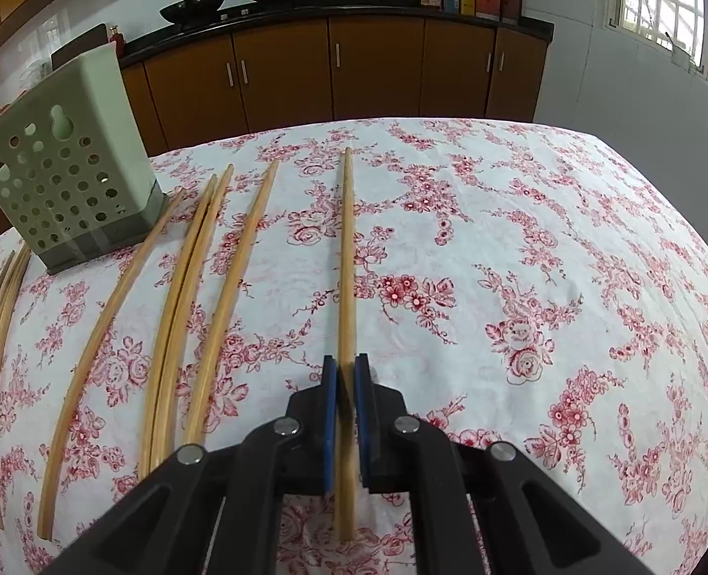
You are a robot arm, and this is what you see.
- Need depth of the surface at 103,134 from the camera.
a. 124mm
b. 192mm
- a. 124mm
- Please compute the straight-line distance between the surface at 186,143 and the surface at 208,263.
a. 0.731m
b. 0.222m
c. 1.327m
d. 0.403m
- c. 1.327m
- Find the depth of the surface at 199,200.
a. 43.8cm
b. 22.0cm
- b. 22.0cm
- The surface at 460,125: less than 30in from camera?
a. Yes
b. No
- a. Yes
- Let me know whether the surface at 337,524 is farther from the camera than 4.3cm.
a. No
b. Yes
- b. Yes
